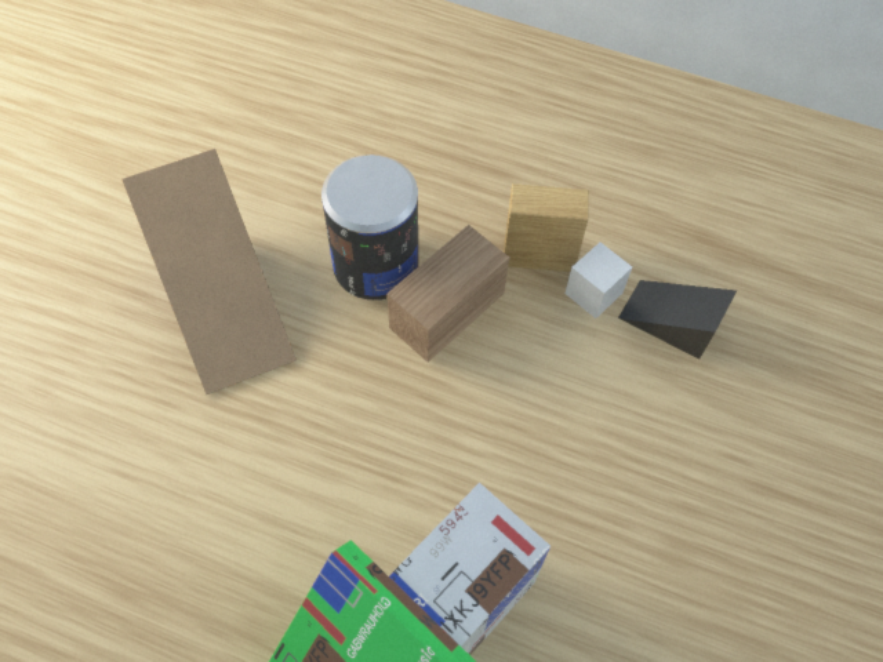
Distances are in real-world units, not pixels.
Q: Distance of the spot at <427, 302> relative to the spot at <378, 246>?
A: 5.8 cm
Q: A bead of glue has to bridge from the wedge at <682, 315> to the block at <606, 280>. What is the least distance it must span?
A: 0.7 cm
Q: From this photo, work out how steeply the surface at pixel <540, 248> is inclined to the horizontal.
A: 90°
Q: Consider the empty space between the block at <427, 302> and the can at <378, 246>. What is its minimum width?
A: 1.5 cm
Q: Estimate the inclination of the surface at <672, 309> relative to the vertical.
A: 57°
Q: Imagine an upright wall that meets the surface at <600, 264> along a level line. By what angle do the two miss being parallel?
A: 90°
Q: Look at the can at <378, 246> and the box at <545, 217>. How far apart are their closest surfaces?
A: 7.3 cm
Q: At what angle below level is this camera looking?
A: 62°
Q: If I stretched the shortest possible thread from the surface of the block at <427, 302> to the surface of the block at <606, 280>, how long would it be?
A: 5.2 cm
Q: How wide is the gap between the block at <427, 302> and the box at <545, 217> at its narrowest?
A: 1.9 cm
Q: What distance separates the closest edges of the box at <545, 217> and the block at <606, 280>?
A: 0.8 cm
